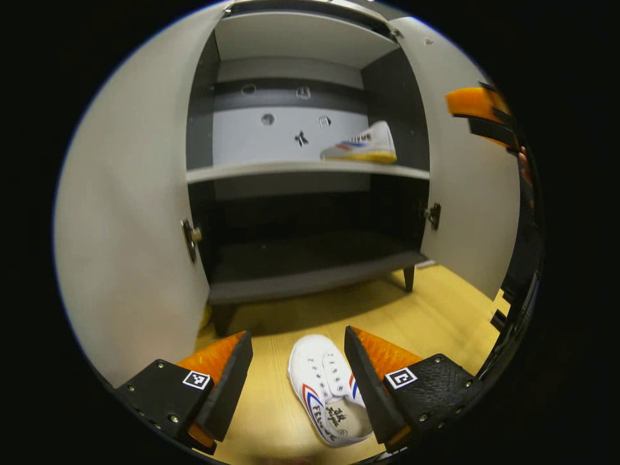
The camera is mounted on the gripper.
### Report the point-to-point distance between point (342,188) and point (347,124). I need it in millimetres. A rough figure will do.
204mm

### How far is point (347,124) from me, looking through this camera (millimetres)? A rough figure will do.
483mm

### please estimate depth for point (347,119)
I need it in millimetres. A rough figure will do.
477mm

